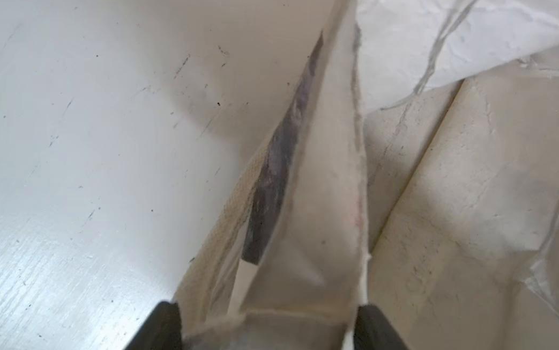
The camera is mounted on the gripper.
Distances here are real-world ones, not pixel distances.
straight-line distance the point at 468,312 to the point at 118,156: 11.1 inches
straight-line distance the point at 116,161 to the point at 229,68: 4.1 inches
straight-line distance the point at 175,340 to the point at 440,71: 5.4 inches
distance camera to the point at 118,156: 9.9 inches
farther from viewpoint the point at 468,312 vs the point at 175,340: the point at 468,312
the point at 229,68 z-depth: 10.7 inches
